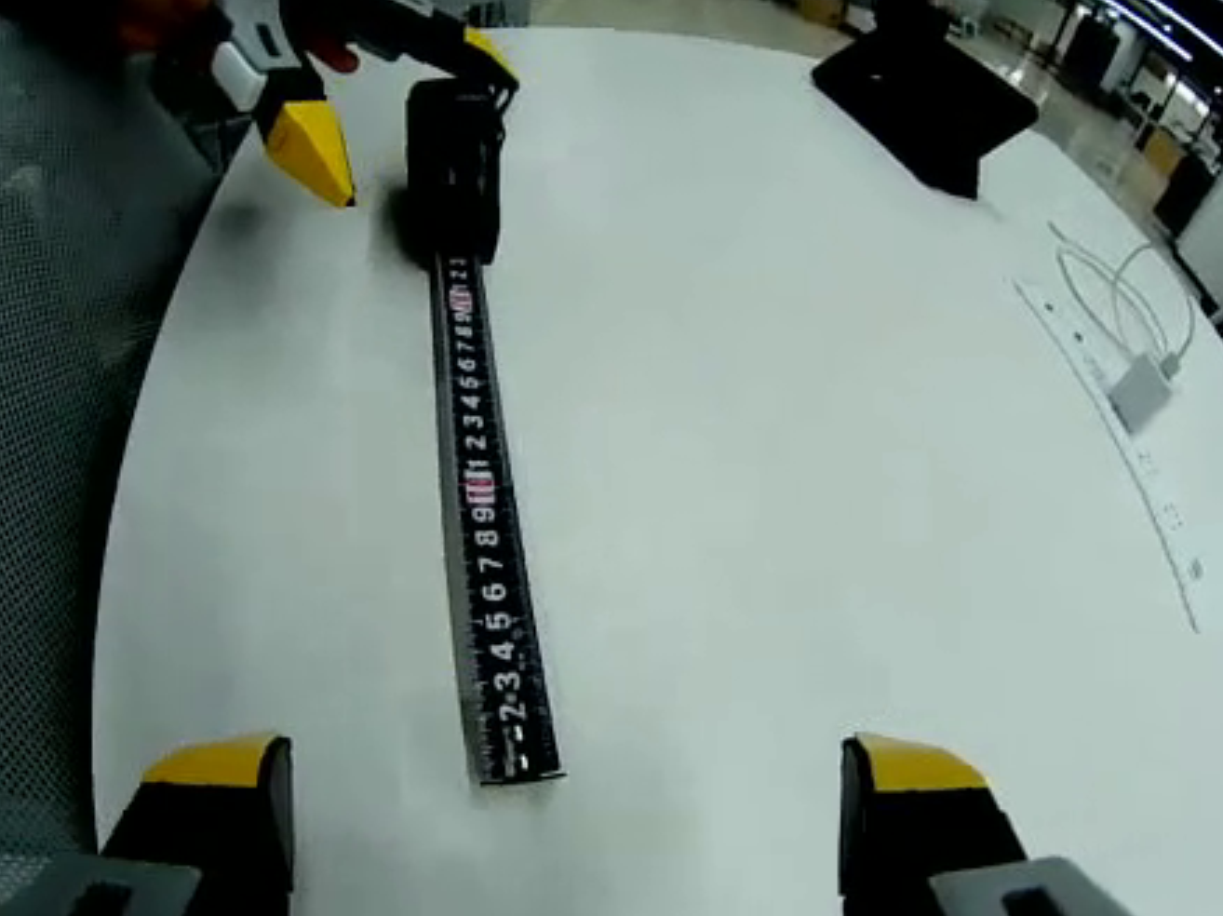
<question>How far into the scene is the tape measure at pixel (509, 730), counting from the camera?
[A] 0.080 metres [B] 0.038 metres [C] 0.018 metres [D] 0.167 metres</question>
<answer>[D]</answer>
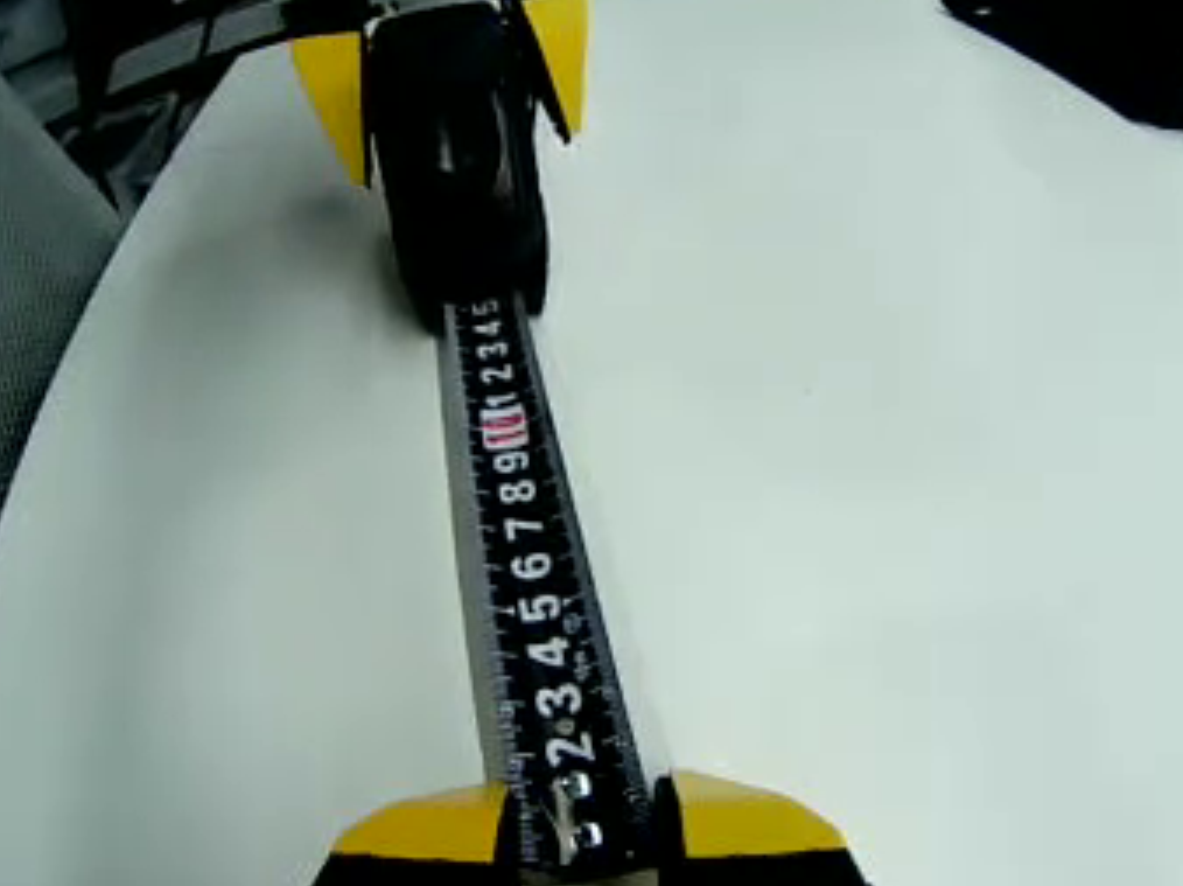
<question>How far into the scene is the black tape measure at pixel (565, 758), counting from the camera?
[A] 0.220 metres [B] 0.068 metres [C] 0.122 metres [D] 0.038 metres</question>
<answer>[C]</answer>
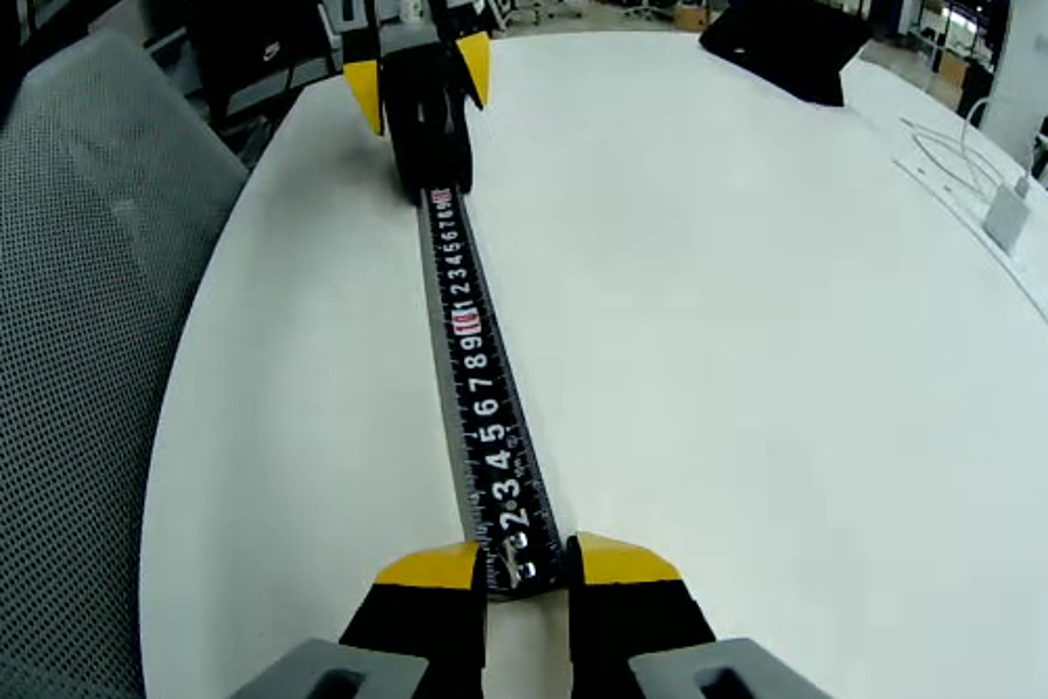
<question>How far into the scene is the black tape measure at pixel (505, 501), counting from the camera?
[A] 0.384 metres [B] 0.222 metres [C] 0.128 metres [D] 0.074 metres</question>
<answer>[C]</answer>
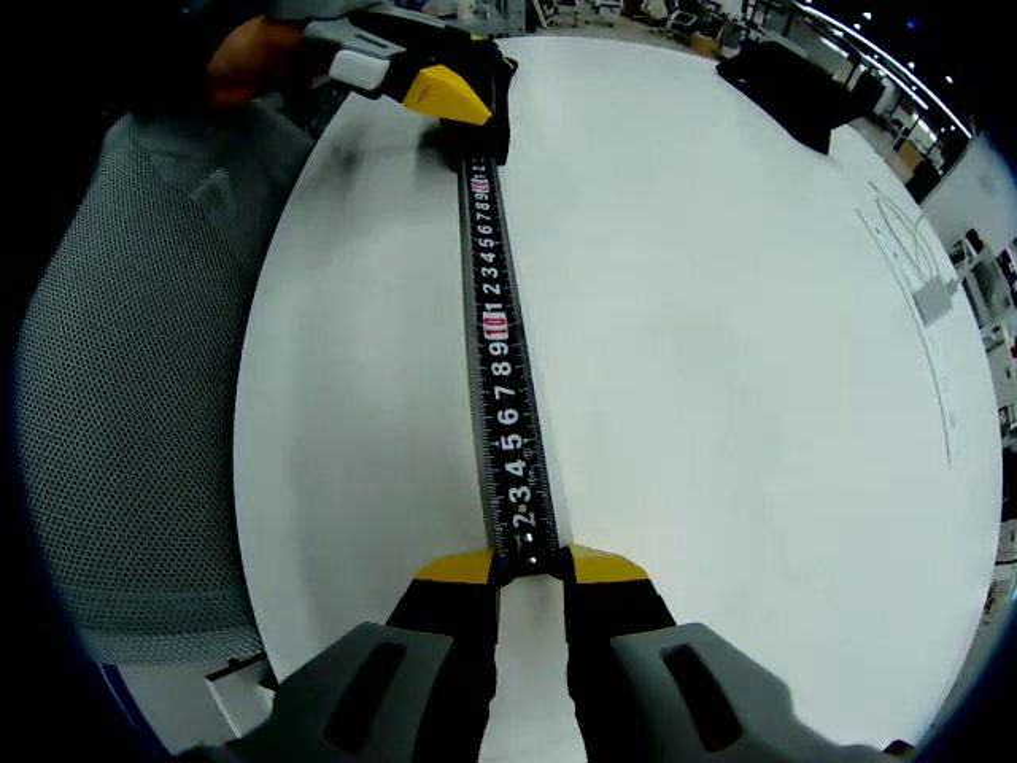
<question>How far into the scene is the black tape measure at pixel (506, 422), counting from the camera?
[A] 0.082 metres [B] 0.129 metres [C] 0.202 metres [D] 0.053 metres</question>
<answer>[B]</answer>
